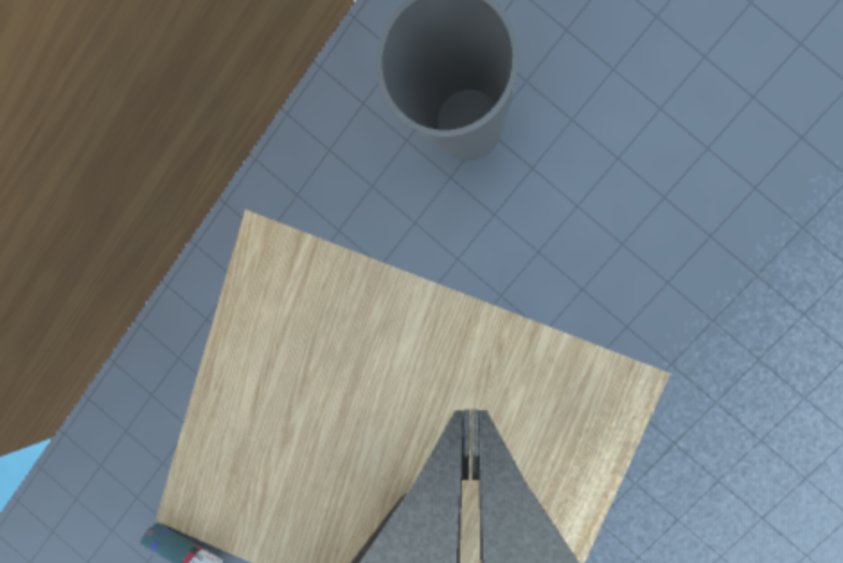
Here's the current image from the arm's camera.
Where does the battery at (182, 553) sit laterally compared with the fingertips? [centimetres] About 23.4 centimetres to the left.
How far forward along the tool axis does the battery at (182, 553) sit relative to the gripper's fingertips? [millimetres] Roughly 157 millimetres.
